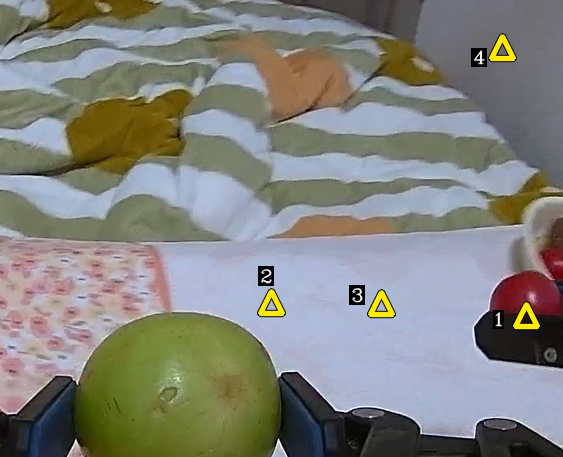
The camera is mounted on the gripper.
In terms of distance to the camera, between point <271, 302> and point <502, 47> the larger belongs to point <502, 47>.
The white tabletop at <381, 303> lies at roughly 37.8 centimetres from the camera.
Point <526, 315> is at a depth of 20.4 centimetres.
